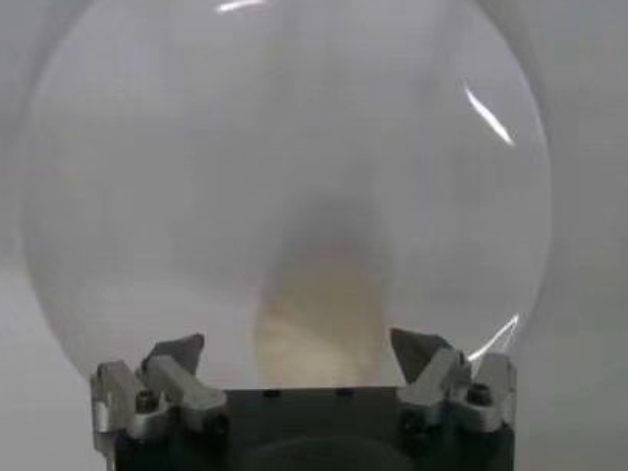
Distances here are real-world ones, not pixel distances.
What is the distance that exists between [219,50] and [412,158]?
0.137 m

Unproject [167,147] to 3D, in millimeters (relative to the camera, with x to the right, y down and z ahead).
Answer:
(-88, -53, 301)

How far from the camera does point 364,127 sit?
32.4 cm

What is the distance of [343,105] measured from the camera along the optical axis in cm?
32.1

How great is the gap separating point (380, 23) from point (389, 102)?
0.048 metres

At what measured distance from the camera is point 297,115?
31.6 centimetres

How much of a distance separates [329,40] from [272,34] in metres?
0.035

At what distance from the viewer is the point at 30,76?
29.1 cm

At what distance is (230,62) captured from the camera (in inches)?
11.94

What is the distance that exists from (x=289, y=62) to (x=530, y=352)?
0.252 metres

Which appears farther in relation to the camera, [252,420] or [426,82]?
[426,82]

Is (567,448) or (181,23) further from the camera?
(567,448)

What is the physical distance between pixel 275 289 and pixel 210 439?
0.573 feet

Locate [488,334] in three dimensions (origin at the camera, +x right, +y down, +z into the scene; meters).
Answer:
(0.113, 0.064, 0.338)

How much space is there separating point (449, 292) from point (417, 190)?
0.070m

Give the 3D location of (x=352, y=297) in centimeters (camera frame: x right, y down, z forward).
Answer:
(2.4, 3.9, 32.6)

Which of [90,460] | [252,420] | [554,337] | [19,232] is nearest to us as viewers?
[252,420]

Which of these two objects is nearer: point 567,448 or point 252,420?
point 252,420

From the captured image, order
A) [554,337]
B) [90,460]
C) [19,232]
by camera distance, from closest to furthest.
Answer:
[19,232]
[90,460]
[554,337]

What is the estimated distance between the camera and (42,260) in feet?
0.902

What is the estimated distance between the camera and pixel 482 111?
32.9 centimetres

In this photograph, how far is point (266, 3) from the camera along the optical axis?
299 millimetres

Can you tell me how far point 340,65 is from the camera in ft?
1.038
